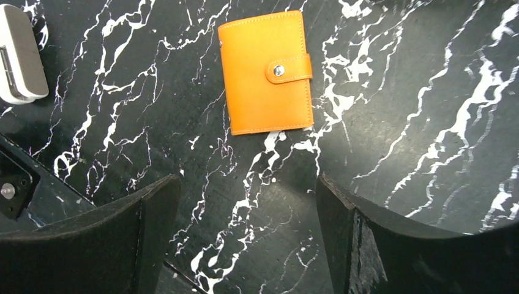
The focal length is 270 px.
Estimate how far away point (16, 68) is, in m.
0.284
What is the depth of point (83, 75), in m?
0.301
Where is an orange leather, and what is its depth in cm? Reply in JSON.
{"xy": [262, 40], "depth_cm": 23.7}
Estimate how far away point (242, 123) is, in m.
0.246
